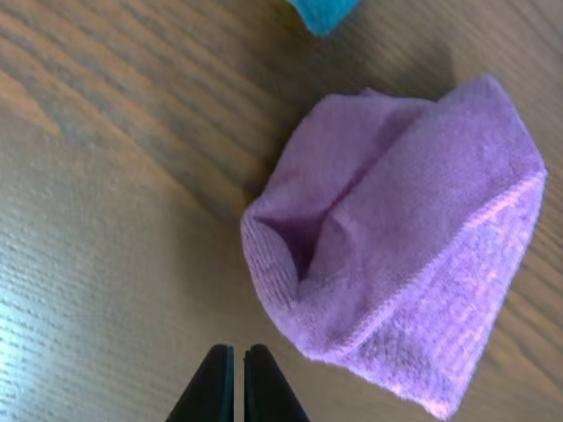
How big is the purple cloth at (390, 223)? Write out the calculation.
True size ≈ 12.0 cm
Edges: (327, 362), (450, 94)
Size in pixels = √((450 - 327)² + (362 - 94)²) = 295 px
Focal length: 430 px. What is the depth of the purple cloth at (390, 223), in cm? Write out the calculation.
Depth = focal length · true size / size in pixels = 430 · 12.0 / 295 = 17.5 cm
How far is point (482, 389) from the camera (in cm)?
25.1
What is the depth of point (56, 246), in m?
0.18
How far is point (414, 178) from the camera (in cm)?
16.5
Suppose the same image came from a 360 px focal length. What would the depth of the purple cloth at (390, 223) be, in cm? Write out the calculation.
Depth = focal length · true size / size in pixels = 360 · 12.0 / 295 = 14.6 cm
